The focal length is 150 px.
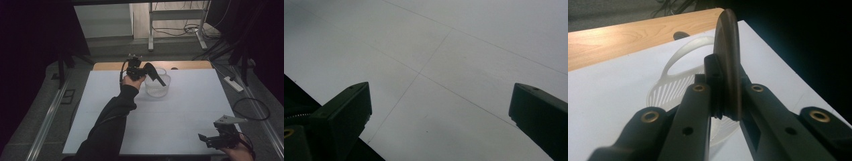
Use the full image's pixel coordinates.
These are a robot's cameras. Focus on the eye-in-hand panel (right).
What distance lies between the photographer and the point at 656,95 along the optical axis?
0.182 metres

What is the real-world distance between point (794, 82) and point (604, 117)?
0.456 m

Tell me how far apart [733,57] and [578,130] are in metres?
0.223

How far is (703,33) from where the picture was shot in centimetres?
38.4

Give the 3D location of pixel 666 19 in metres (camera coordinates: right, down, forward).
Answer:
(-0.116, -0.165, 0.389)

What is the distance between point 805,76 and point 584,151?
0.627 meters

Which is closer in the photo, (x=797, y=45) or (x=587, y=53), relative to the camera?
(x=587, y=53)

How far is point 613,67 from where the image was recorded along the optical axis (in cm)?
24.5

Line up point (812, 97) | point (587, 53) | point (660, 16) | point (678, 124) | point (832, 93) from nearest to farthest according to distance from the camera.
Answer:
point (678, 124) → point (587, 53) → point (812, 97) → point (832, 93) → point (660, 16)

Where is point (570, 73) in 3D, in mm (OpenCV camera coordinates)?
(-208, -11, 215)

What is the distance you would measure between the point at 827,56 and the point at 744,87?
54.7 centimetres

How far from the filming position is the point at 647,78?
10.18 inches

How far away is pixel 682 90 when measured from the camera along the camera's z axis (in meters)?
0.231

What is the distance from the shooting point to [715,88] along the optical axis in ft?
0.287

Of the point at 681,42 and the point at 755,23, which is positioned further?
the point at 755,23

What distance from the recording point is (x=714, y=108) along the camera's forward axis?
0.089 metres

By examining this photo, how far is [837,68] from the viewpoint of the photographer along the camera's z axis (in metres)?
0.471
